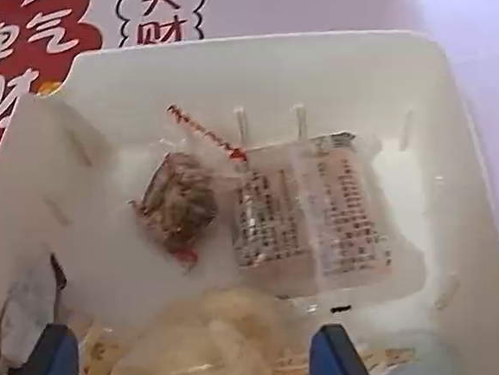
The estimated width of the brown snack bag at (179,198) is 1.7 inches.
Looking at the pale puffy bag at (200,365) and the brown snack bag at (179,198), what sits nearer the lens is the pale puffy bag.
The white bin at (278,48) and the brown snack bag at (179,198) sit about 4.0 inches from each other.
